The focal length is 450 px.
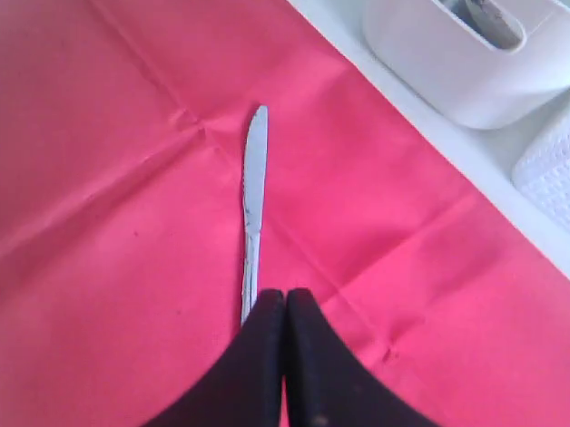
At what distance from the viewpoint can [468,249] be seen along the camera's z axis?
32.5 cm

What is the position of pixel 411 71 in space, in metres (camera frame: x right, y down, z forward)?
(0.100, -0.113, 0.354)

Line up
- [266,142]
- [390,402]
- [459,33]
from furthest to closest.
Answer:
[266,142]
[459,33]
[390,402]

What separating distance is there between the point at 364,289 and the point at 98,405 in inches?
7.19

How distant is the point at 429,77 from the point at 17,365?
0.345 meters

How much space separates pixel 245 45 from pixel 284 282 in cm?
19.0

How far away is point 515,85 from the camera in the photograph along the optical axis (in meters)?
0.305

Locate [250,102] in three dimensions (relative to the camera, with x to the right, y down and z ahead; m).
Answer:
(-0.026, -0.085, 0.339)

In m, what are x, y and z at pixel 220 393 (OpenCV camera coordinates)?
(-0.010, 0.028, 0.071)

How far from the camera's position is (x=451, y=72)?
0.323m

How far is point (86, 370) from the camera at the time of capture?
283 millimetres

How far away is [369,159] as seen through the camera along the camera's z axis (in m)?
0.337

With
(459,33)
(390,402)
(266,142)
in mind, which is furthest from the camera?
(266,142)

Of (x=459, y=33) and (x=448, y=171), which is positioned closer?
(x=459, y=33)

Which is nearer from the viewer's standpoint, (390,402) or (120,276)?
(390,402)

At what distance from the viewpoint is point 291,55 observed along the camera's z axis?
35.1cm

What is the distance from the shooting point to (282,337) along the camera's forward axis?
0.097 meters

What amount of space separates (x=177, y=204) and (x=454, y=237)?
0.656 ft

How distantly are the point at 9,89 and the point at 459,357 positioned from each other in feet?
1.206

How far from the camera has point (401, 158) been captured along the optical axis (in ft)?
1.114

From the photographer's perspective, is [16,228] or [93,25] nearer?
[16,228]

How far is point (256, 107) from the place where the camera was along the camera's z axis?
339mm

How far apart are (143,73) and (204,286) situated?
16.9cm
